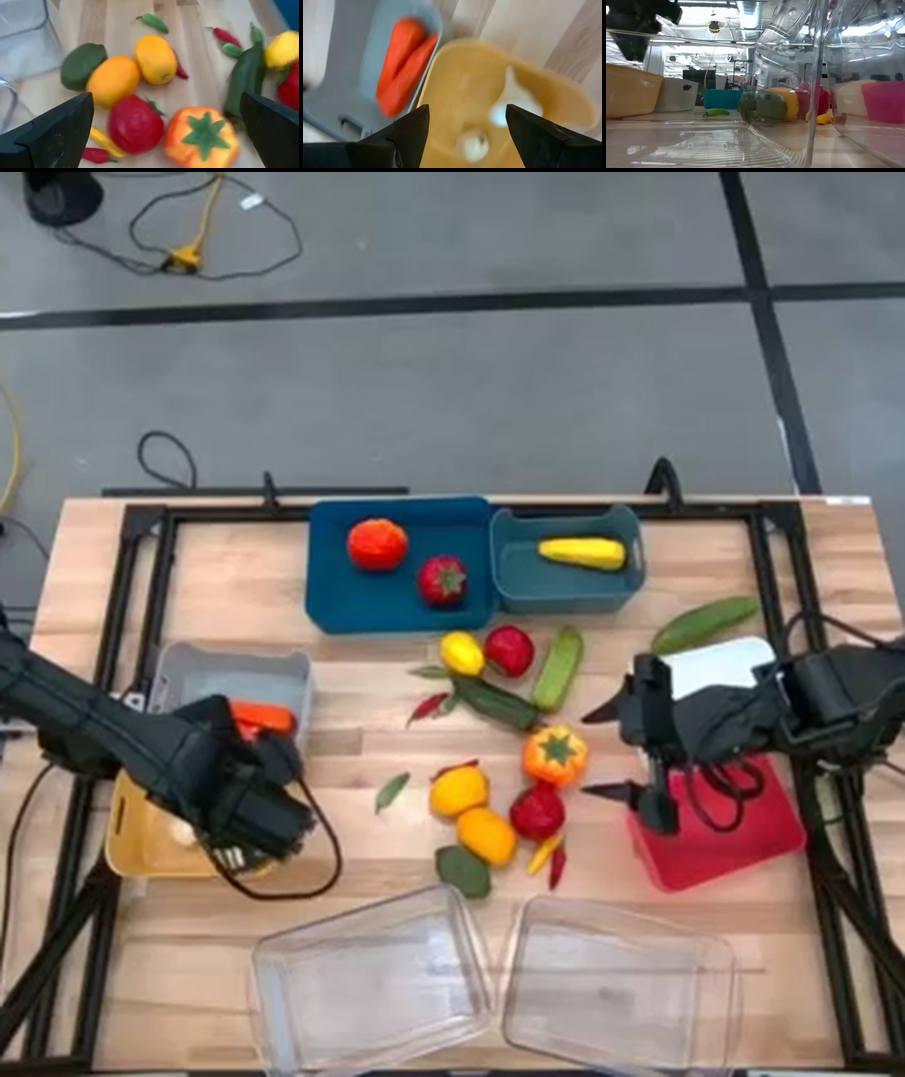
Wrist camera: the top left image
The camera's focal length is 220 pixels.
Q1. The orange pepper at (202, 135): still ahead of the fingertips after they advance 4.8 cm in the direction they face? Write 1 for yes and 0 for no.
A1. 1

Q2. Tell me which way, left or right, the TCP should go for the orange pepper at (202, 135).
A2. Right.

